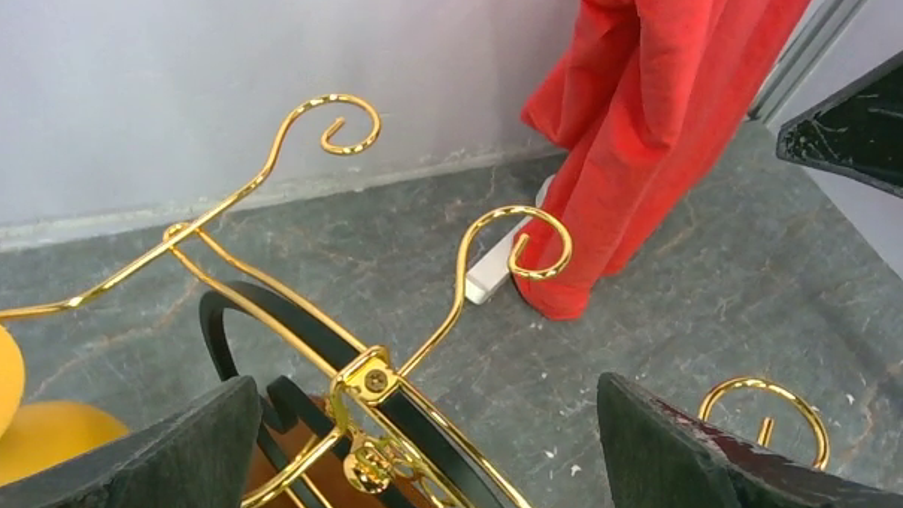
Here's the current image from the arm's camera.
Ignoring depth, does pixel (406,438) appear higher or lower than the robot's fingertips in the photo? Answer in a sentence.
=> In the photo, pixel (406,438) appears lower than the robot's fingertips.
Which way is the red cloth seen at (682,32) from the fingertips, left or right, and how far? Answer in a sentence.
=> To be in line with the red cloth seen at (682,32), the fingertips should slide 13.6 centimeters right.
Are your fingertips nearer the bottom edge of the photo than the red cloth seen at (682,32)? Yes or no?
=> Yes.
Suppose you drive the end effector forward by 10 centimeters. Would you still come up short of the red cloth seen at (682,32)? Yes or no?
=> yes
